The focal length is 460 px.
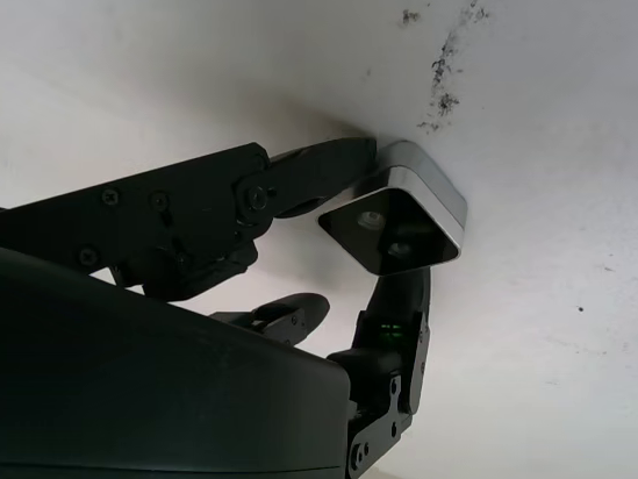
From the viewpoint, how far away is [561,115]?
0.431 feet

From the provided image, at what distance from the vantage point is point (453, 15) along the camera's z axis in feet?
0.400

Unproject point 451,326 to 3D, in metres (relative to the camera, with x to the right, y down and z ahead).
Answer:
(0.065, 0.043, 0.223)

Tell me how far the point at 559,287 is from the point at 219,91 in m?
0.149

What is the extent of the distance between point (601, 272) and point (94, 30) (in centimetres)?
19.9

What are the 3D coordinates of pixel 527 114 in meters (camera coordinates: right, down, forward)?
(0.061, -0.036, 0.134)

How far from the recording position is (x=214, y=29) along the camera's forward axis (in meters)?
0.143

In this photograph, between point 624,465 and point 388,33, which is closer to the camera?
point 388,33

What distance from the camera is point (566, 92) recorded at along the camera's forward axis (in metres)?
0.127

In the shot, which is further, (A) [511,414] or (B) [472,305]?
(A) [511,414]

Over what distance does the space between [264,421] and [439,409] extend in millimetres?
264

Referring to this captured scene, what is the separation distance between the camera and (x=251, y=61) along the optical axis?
0.485 ft

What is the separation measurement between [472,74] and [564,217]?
0.199ft

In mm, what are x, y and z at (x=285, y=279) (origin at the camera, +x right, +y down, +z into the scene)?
(-18, 21, 242)

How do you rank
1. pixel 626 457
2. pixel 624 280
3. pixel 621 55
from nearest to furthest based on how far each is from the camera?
pixel 621 55
pixel 624 280
pixel 626 457

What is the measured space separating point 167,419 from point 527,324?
0.184 meters

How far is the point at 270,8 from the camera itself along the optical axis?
0.439 ft

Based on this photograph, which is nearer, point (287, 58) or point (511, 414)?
point (287, 58)

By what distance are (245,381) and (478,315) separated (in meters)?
0.165

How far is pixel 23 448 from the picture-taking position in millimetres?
47

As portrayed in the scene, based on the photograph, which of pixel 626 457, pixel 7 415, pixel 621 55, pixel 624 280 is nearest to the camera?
pixel 7 415

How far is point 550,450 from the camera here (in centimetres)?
30.1

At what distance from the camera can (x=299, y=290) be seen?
0.803 feet
